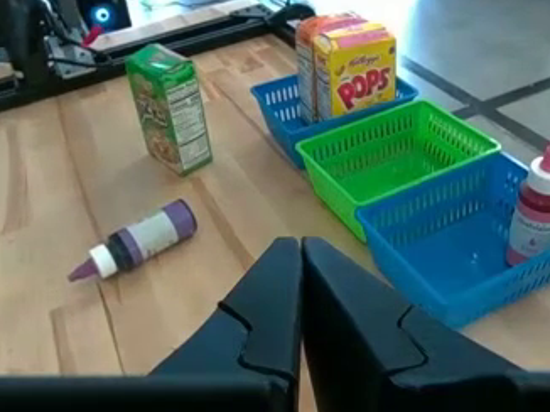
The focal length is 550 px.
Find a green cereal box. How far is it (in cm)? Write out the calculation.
Position in the image: (167, 108)
Endpoints: (153, 43), (188, 172)
Size in the image = sqrt((188 - 153)**2 + (172 - 43)**2) = 134 px
True size ~ 13.9 cm
Distance from the camera = focal length * true size / size in the image = 550 * 13.9 / 134 = 57.1 cm
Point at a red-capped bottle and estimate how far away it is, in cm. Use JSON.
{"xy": [542, 201], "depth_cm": 39.0}
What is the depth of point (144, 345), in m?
0.425
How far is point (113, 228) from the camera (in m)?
0.541
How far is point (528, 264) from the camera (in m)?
0.376
